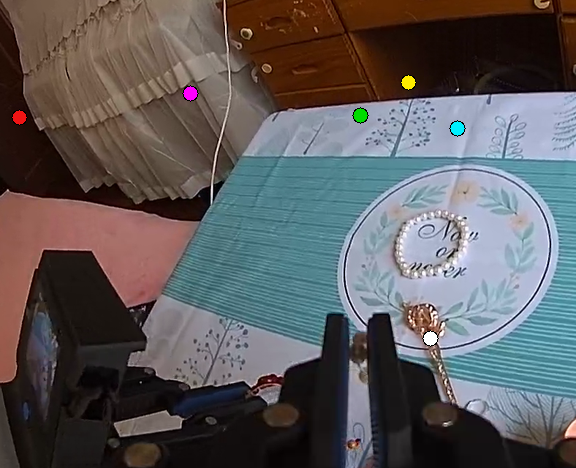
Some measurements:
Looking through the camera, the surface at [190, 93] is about 131.6 centimetres away.
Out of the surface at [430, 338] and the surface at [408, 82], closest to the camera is the surface at [430, 338].
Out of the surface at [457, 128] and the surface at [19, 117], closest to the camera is the surface at [457, 128].
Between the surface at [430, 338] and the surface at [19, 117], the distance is 336.7 centimetres.
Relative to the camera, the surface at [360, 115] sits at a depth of 56.9 centimetres.
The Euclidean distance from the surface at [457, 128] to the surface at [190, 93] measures 103.1 centimetres.
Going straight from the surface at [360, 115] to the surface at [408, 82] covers 66.9 centimetres.
